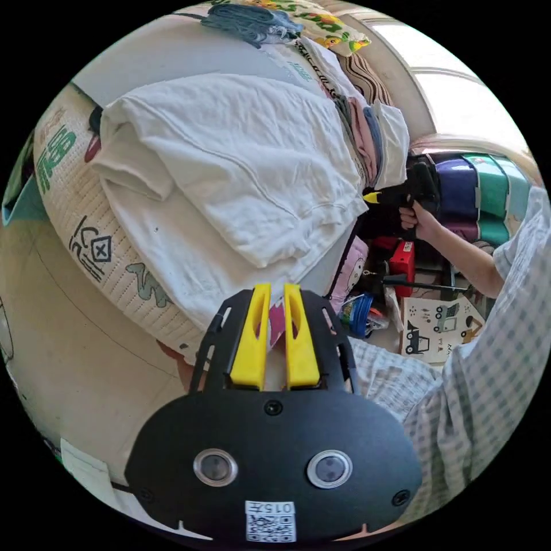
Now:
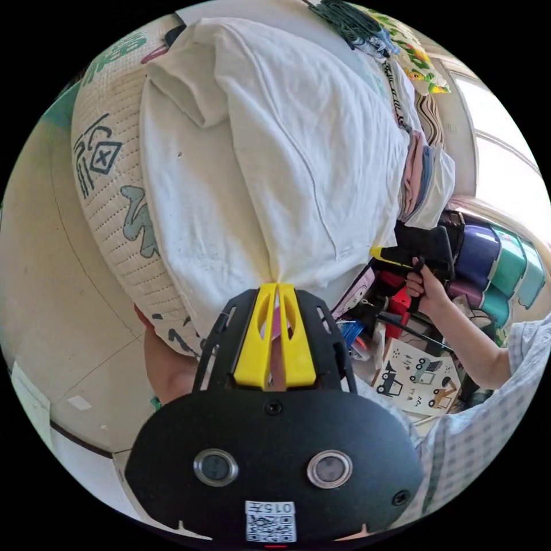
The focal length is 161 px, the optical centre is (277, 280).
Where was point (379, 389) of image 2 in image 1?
[408, 350]
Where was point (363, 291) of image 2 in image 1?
[360, 263]
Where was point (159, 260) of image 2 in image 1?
[173, 305]
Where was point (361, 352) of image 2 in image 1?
[379, 321]
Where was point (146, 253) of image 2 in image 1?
[161, 304]
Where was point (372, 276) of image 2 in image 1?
[365, 246]
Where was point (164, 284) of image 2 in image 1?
[181, 321]
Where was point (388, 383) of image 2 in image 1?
[415, 342]
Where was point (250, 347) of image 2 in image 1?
moved
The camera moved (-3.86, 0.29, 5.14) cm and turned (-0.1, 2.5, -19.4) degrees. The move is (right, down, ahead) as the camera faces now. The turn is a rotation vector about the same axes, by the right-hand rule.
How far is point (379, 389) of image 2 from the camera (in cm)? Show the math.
Same point in image 1: (408, 350)
Lens distortion: too large to triangulate
Depth ≈ 84.9 cm
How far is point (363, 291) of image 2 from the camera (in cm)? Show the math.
Same point in image 1: (360, 263)
Lens distortion: too large to triangulate
Depth ≈ 95.4 cm
